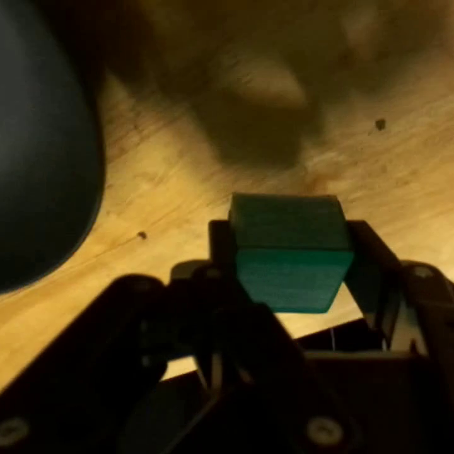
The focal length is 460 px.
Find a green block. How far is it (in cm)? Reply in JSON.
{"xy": [294, 270], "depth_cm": 15.3}
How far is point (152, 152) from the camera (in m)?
0.219
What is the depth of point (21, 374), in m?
0.088
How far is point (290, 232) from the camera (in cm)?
15.5
